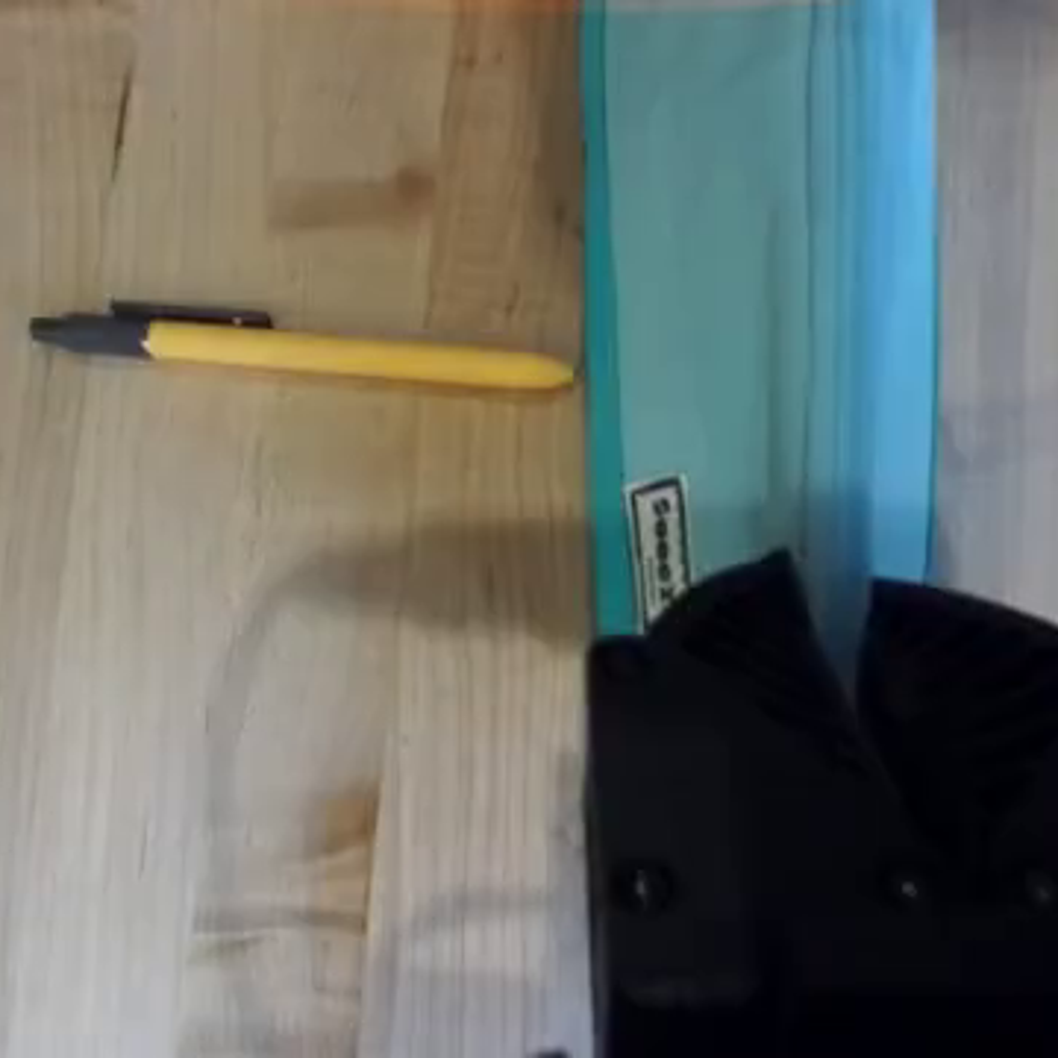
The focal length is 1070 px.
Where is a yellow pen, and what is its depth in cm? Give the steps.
Location: (145, 333)
Endpoints: (34, 320), (569, 368)
Size in the image = sqrt((569 - 34)^2 + (368 - 320)^2) = 537 px
True size: about 14.6 cm
Distance from the camera = focal length * true size / size in the image = 1070 * 14.6 / 537 = 29.1 cm
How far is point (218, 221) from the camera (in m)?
0.297
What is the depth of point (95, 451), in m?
0.292
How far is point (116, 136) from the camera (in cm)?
30.1
